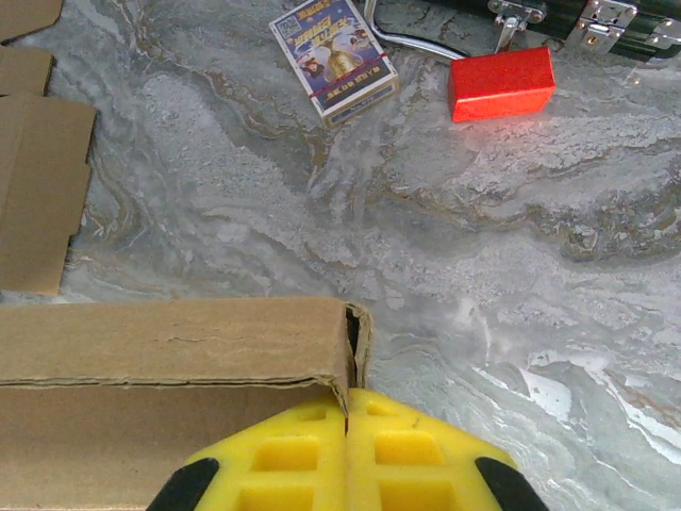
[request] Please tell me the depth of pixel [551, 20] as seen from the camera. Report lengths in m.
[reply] 0.265 m
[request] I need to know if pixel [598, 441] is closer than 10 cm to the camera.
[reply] No
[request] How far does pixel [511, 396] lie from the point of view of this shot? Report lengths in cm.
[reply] 25.7 cm
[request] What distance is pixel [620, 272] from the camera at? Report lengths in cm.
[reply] 25.7 cm
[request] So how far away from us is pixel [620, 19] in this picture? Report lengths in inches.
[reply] 9.4 in
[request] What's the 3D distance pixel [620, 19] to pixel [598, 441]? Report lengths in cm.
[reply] 24.8 cm
